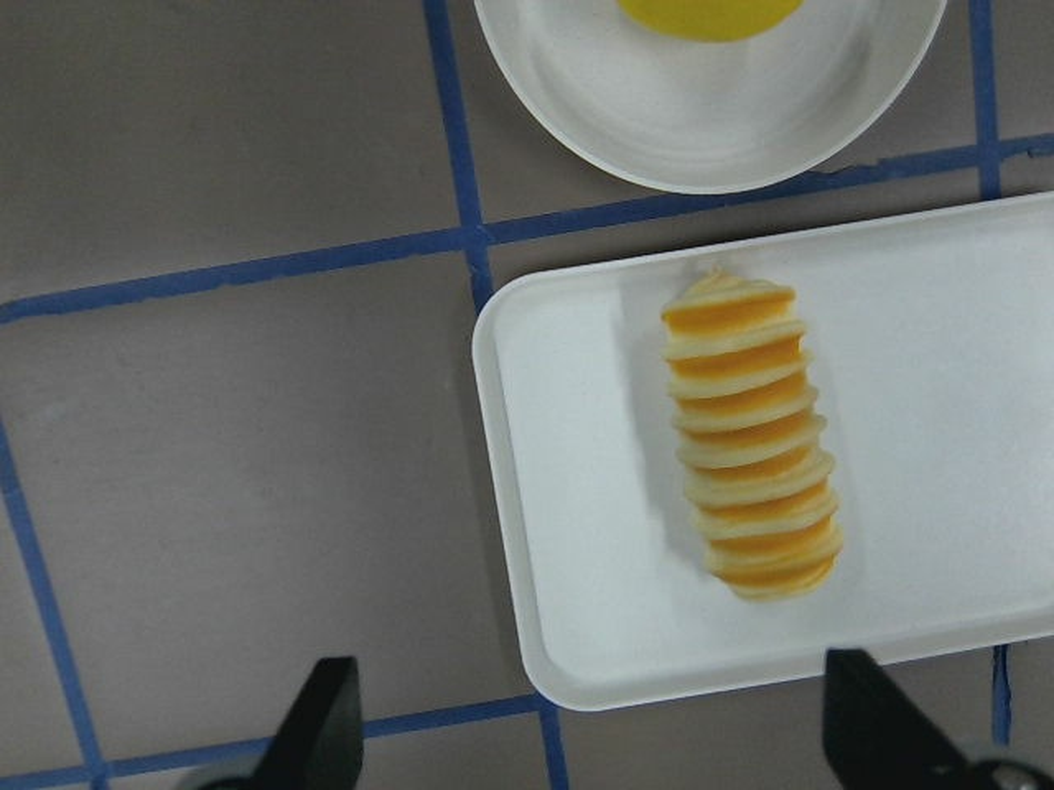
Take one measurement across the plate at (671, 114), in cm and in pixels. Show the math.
True span ≈ 15.4 cm
Edge pixels: (519, 96), (895, 96)
Span in the image = 895 - 519 = 376 px
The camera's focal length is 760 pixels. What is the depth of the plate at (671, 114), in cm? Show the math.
Distance = focal length · true span / span in the image = 760 · 15.4 / 376 = 31.1 cm
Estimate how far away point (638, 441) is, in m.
0.368
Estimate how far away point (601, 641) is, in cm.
38.9
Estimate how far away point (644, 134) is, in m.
0.332
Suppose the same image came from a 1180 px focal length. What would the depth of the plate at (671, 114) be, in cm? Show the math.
Distance = focal length · true span / span in the image = 1180 · 15.4 / 376 = 48.3 cm
